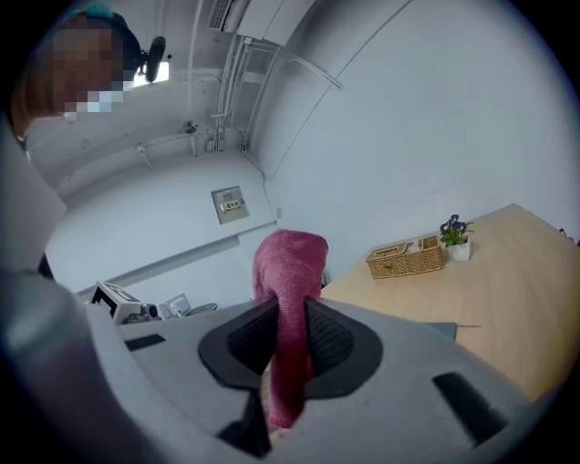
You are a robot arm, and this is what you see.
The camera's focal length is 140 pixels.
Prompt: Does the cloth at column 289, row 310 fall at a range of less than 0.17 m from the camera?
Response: Yes

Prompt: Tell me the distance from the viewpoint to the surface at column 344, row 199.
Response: Roughly 1.24 m from the viewpoint.

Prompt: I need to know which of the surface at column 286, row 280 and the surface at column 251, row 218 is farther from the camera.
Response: The farther one is the surface at column 251, row 218.

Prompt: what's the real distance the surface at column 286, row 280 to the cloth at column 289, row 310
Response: Somewhere around 0.02 m.

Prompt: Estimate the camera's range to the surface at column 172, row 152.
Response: It's 1.82 m away.

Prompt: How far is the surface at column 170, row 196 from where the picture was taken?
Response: Roughly 1.74 m.

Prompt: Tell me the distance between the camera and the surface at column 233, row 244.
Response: Depth: 2.11 m.

